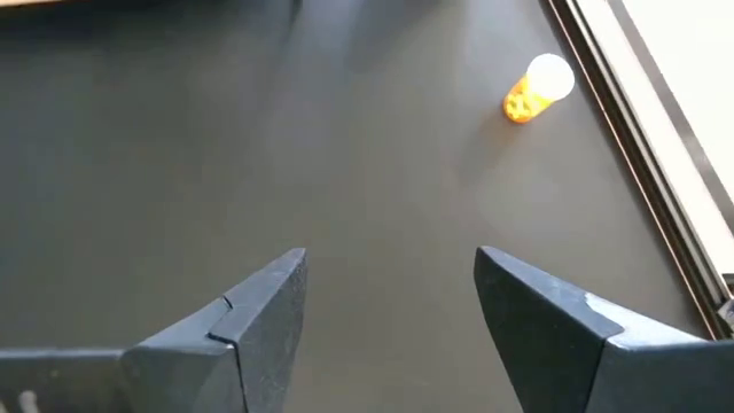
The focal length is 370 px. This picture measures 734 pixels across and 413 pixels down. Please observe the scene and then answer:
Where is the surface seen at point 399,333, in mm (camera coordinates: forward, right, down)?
(354, 33, 122)

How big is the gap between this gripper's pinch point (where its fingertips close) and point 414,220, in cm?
27.5

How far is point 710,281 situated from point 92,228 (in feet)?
2.022

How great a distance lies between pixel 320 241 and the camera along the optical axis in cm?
36.6

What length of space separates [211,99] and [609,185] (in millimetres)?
445

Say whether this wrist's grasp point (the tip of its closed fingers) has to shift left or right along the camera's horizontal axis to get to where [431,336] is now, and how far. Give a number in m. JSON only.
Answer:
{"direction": "right", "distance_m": 0.054}

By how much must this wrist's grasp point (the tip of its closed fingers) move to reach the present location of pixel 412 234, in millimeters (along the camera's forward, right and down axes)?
(268, 38, 12)

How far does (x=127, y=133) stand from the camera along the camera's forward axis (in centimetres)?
37.1

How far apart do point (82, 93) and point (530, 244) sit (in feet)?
1.597

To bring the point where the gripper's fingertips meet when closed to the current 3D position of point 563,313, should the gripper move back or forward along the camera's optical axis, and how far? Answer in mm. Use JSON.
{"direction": "back", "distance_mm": 42}

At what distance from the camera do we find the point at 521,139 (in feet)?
1.366

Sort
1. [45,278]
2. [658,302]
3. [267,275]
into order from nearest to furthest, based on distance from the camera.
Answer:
[267,275] → [45,278] → [658,302]

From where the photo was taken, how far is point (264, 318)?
0.071 metres

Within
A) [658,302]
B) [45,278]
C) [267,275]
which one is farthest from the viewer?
[658,302]

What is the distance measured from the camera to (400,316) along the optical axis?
357 millimetres

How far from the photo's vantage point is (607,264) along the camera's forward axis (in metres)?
0.392

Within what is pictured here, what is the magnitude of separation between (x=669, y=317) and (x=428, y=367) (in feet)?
0.866

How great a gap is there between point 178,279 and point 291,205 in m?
0.124

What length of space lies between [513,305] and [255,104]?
1.198 feet

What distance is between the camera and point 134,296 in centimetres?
33.6

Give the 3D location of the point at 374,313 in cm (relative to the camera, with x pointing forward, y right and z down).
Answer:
(35.5, 0.9, 10.4)

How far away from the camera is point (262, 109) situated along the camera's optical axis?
0.391m

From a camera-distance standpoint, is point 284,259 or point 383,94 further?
point 383,94

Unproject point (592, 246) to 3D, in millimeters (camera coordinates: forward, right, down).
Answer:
(396, 244, 44)

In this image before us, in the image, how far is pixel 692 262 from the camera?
1.286 feet

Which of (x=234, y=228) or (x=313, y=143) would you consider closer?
(x=234, y=228)

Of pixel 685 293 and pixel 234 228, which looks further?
pixel 685 293
